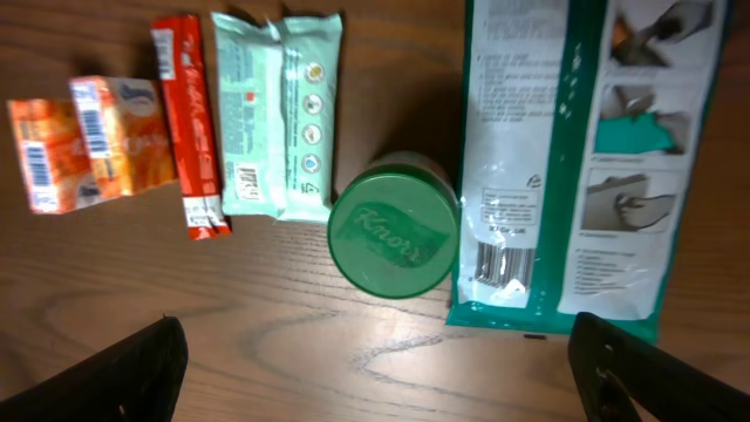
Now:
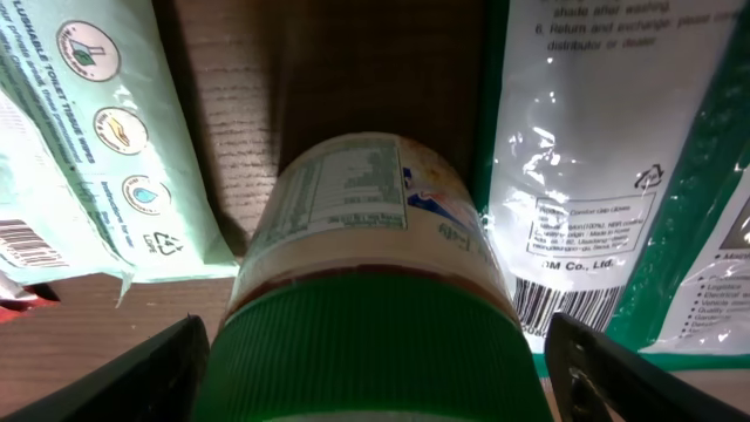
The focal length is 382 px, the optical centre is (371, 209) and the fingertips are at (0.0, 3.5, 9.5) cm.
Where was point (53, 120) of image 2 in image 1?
[288, 127]
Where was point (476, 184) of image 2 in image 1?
[456, 182]
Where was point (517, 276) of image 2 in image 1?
[478, 240]
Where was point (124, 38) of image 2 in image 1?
[325, 100]
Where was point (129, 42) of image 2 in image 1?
[327, 102]
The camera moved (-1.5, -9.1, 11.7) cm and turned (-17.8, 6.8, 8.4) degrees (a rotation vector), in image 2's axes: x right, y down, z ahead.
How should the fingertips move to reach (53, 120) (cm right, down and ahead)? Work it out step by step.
In image 1: (288, 127)
Lens distortion: small
Without the rotation = (288, 127) rotated by (17.8, -6.8, -8.4) degrees = (202, 3)
Parallax in x = 202 - 53 = 149 px
Pixels from centre = 202 - 371 = -169 px
Depth = (focal length × move right - pixels from centre × move ahead) / parallax = (382 × (-1.5) - (-169) × 11.7) / 149 = (-573 - (-1977.3)) / 149 = 1404.3 / 149 = 9.4 cm
Right of the camera = (x - centre x) × depth / focal length = (53 - 371) × 9.4 / 382 = -7.8 cm
Down from the camera = (y - centre y) × depth / focal length = (120 - 209) × 9.4 / 382 = -2.2 cm
From the fingertips = (right, down, depth) - fingertips = (-7.8, -2.2, 9.4) - (0.0, 3.5, 9.5) = (-7.8, -5.7, -0.1) cm
If I closed now, would that point be between the fingertips? no
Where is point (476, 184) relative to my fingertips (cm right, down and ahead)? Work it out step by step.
In image 1: (456, 182)
Lens distortion: small
Without the rotation = (456, 182) rotated by (17.8, -6.8, -8.4) degrees = (400, 48)
Parallax in y = 48 - 184 = -136 px
Pixels from centre = 48 - 209 = -161 px
Depth = (focal length × move down - pixels from centre × move ahead) / parallax = (382 × (-9.1) - (-161) × 11.7) / (-136) = (-3476.2 - (-1883.7)) / (-136) = -1592.5 / (-136) = 11.7 cm
Right of the camera = (x - centre x) × depth / focal length = (476 - 371) × 11.7 / 382 = 3.2 cm
Down from the camera = (y - centre y) × depth / focal length = (184 - 209) × 11.7 / 382 = -0.8 cm
From the fingertips = (right, down, depth) - fingertips = (3.2, -0.8, 11.7) - (0.0, 3.5, 9.5) = (3.2, -4.3, 2.2) cm
If I closed now, would that point be between the fingertips? no
